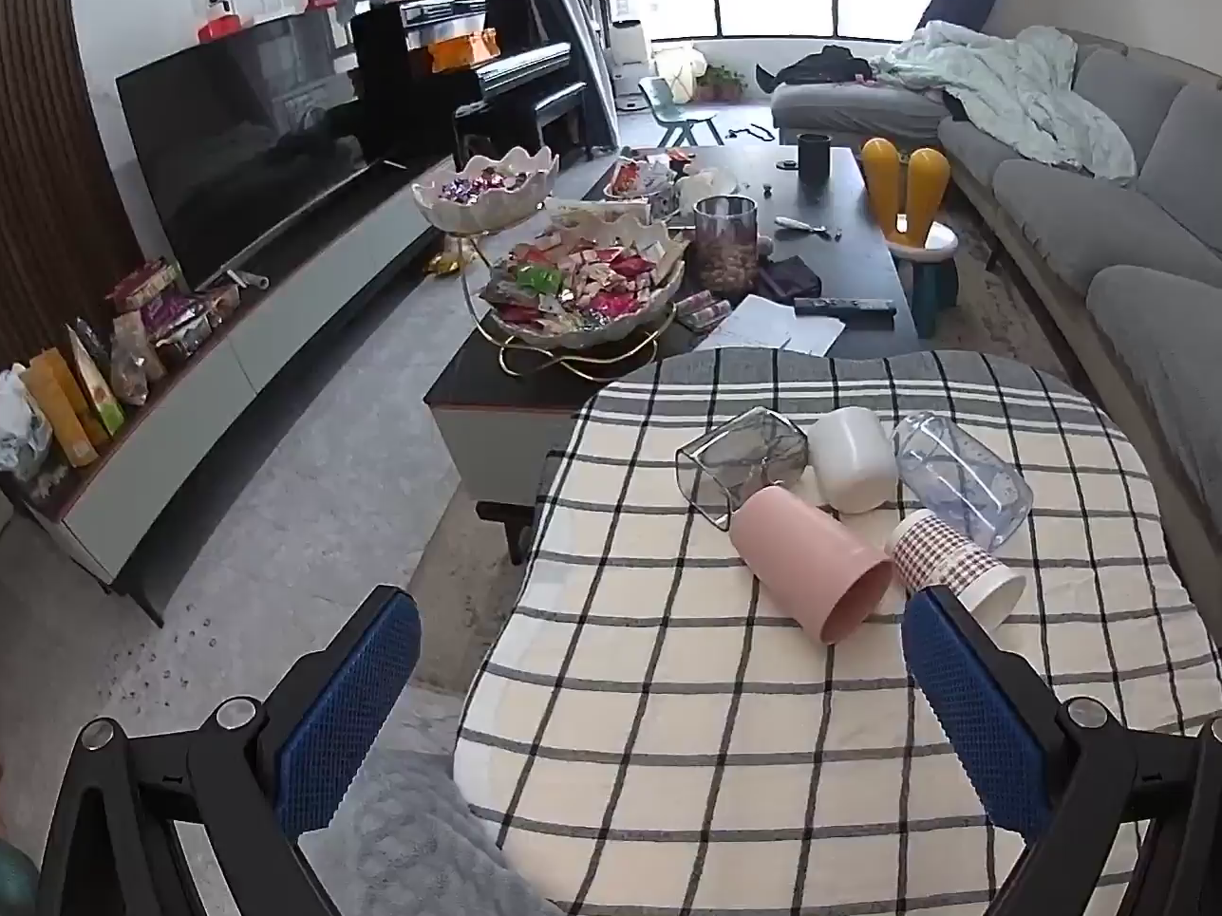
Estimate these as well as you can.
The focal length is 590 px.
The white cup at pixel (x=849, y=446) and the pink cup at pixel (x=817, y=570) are 12.5 centimeters apart.
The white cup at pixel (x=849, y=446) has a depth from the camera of 44.2 centimeters.
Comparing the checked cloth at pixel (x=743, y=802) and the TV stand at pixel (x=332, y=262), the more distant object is the TV stand.
